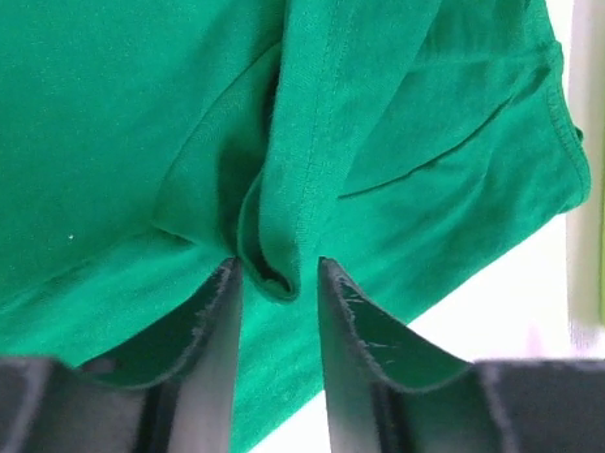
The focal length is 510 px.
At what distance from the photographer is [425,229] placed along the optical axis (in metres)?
0.234

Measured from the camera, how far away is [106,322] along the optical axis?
6.01 inches

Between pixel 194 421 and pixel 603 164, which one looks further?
pixel 603 164

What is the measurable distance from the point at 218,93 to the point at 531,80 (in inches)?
6.59

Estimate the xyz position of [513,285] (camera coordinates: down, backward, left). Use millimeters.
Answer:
(36, -317, -128)

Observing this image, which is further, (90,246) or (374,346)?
(90,246)

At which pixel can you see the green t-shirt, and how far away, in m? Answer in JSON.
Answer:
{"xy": [59, 86], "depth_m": 0.120}

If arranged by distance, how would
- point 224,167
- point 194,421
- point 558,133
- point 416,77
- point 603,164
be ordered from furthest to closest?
point 603,164 > point 558,133 > point 416,77 > point 224,167 > point 194,421

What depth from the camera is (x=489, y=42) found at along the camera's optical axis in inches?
8.20

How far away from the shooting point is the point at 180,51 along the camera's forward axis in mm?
130

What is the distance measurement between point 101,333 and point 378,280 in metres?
0.119

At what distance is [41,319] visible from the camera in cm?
13.9

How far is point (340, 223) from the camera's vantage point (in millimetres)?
201

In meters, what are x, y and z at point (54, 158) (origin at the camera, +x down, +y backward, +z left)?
(-0.017, -0.125, 0.063)

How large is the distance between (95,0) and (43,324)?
0.288 ft

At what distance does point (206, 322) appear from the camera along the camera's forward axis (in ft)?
0.311

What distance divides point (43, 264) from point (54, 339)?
26mm

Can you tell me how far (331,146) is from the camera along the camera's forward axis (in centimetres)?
15.6
